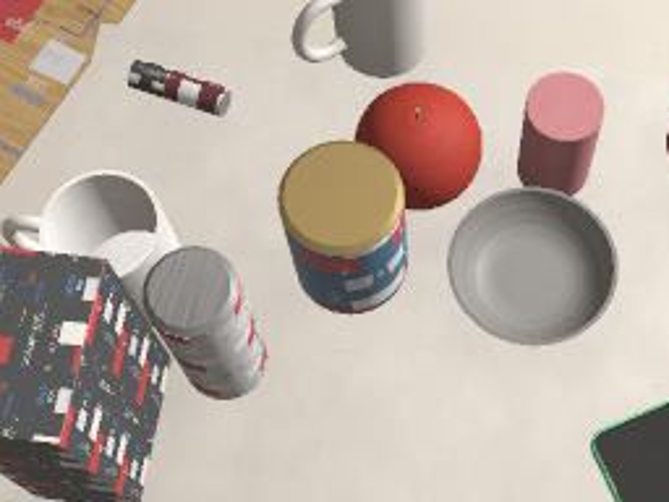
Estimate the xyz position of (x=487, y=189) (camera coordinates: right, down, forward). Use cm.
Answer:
(10.4, -4.2, 83.3)

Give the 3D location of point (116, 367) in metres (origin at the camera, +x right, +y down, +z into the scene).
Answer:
(-0.119, 0.063, 0.685)

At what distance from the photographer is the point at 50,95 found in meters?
1.856

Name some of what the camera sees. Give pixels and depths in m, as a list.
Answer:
- mug (372, 22): 0.806 m
- can (205, 322): 0.668 m

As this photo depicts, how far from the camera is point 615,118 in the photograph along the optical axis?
0.846 metres

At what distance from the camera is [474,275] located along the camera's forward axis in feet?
2.628

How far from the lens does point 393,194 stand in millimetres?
715

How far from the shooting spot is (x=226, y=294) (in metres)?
0.674

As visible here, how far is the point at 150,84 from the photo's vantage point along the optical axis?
0.863 metres

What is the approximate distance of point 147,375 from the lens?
75.1 centimetres

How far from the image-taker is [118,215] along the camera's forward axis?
2.663 feet
